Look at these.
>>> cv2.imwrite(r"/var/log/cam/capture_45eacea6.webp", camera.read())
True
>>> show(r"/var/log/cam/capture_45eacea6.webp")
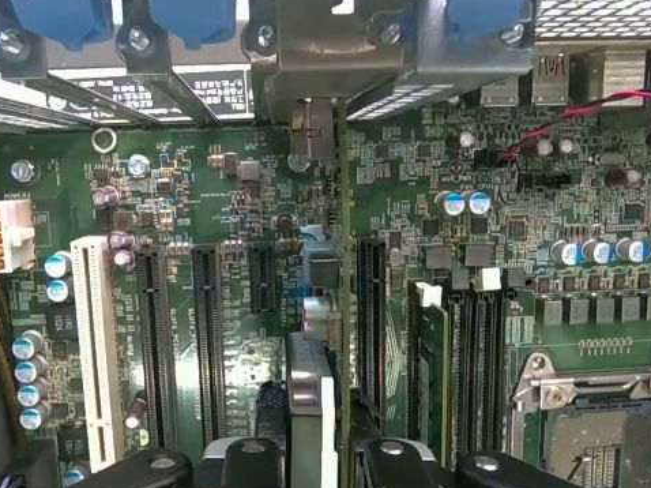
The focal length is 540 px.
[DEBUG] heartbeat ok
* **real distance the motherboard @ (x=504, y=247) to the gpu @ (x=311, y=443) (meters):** 0.12
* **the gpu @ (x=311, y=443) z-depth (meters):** 0.13
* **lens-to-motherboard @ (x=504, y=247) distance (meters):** 0.21
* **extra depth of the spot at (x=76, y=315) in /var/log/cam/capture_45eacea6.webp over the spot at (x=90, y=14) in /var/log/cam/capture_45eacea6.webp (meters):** 0.12
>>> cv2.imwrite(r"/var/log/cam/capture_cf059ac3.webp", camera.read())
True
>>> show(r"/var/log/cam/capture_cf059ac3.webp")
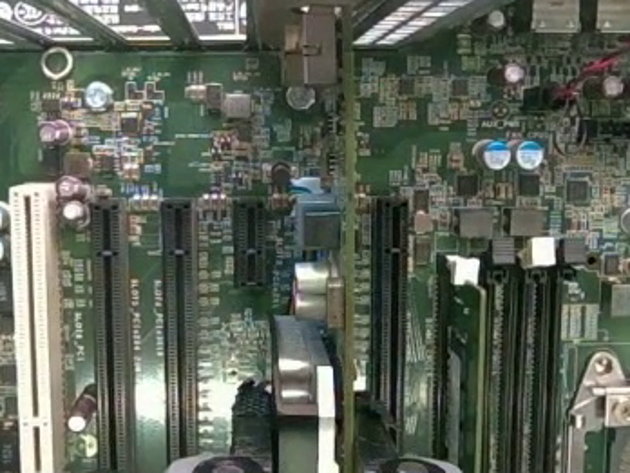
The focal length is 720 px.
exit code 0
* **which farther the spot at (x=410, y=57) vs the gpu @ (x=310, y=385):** spot at (x=410, y=57)
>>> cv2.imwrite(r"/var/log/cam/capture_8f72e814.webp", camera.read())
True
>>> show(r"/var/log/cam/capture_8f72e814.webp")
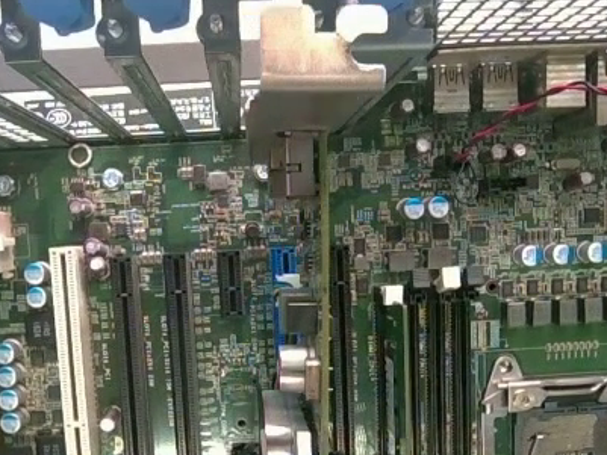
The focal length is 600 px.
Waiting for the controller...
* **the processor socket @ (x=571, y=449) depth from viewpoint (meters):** 0.24
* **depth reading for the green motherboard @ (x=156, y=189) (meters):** 0.23
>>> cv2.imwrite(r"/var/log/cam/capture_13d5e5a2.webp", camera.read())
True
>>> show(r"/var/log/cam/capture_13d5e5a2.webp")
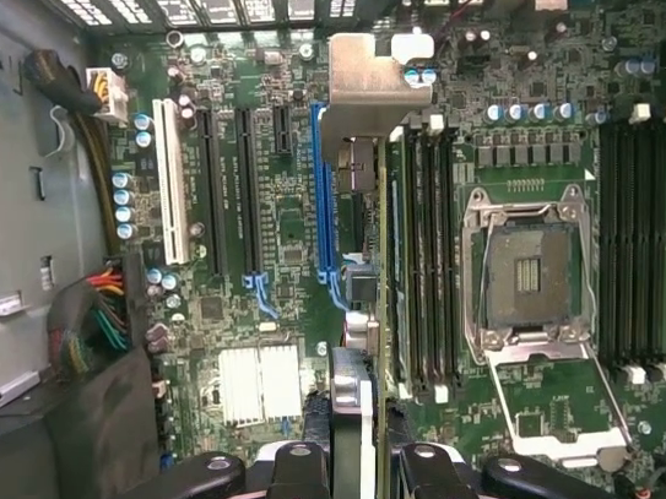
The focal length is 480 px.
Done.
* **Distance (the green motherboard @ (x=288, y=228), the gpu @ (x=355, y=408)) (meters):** 0.16
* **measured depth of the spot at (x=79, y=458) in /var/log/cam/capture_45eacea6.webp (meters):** 0.20
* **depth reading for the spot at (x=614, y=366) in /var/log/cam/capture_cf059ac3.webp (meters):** 0.23
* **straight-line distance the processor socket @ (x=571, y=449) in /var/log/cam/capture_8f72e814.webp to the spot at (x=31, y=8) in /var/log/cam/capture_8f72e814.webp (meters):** 0.25
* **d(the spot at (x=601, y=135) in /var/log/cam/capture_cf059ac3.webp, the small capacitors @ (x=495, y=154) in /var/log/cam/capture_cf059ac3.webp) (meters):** 0.03
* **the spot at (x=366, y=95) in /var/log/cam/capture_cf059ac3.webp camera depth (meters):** 0.21
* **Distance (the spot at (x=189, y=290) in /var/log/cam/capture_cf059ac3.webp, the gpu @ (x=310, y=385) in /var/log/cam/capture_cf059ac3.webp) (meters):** 0.09
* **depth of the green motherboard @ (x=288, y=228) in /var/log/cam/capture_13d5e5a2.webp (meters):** 0.27
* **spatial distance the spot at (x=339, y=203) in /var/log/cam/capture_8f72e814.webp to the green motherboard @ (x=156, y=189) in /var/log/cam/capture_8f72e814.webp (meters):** 0.07
